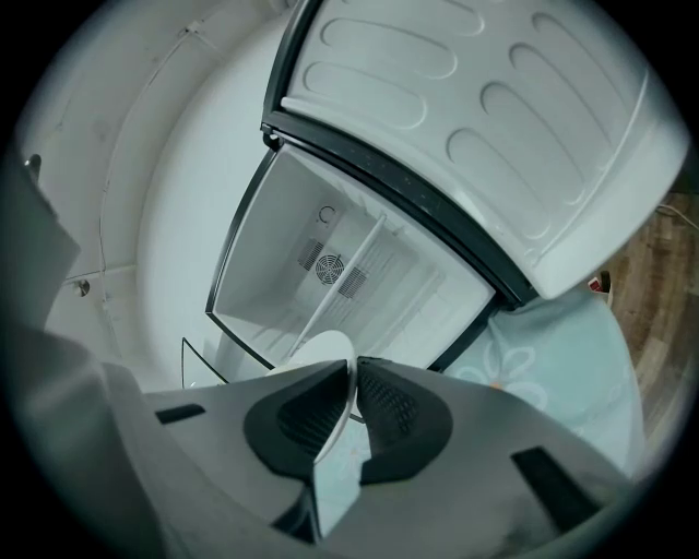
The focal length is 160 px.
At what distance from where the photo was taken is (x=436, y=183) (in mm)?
142

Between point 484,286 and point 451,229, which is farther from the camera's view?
point 484,286

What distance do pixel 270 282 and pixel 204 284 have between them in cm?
84.3

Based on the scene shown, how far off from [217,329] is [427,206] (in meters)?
1.346

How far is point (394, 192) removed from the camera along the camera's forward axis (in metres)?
0.167

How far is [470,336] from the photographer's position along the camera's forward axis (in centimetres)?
24.6

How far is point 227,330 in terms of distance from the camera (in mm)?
311

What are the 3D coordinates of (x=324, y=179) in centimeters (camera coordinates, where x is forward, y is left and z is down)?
(26.9, 4.7, -17.6)

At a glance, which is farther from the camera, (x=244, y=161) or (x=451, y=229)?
(x=244, y=161)

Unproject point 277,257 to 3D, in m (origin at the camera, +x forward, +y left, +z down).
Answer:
(0.426, 0.200, -0.056)

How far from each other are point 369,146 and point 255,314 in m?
0.426

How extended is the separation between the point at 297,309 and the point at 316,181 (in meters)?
0.369

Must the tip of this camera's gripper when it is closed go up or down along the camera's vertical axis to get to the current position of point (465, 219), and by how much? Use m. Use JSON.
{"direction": "up", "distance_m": 0.116}

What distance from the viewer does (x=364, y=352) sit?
0.503 meters

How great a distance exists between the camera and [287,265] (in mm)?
483

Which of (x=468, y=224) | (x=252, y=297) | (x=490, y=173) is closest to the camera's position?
(x=490, y=173)

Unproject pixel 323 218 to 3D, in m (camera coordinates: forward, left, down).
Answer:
(0.436, 0.076, -0.162)

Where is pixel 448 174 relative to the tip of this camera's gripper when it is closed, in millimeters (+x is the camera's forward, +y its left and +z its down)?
(25, -102, -154)

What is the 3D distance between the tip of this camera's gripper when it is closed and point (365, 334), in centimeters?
40.9

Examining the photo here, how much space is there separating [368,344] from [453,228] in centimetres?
43.1

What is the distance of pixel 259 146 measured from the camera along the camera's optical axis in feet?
2.243

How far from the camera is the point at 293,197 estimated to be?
0.315 metres

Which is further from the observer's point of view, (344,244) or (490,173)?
(344,244)

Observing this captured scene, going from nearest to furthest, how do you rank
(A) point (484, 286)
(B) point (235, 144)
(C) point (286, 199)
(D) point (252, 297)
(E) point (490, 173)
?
(E) point (490, 173), (A) point (484, 286), (C) point (286, 199), (D) point (252, 297), (B) point (235, 144)

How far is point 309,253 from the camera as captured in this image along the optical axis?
0.465m

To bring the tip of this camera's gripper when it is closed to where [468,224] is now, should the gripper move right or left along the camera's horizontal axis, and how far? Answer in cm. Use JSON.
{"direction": "right", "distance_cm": 13.4}

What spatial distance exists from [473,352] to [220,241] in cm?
119.9
